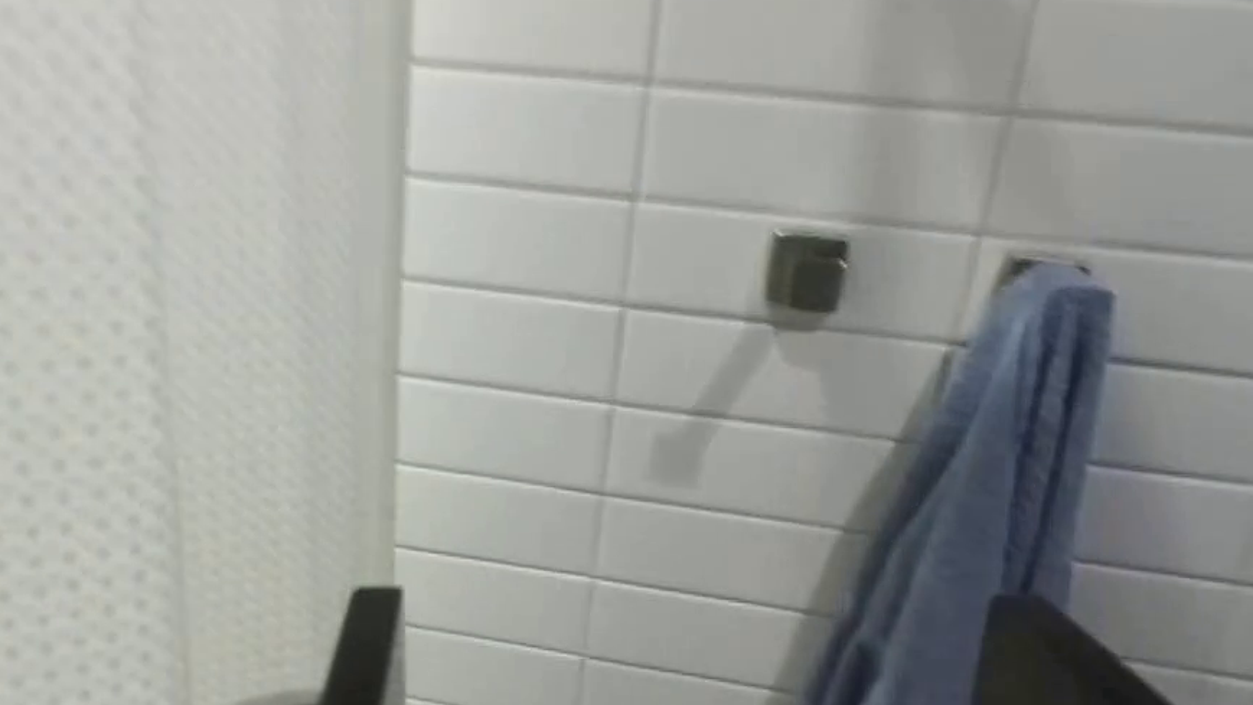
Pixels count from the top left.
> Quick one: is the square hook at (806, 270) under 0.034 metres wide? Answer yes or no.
No.
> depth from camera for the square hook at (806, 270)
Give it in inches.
Estimated at 32.8 inches.
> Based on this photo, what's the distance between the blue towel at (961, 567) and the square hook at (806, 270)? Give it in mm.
Just about 257 millimetres.
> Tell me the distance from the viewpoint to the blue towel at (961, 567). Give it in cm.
78.6 centimetres, roughly.
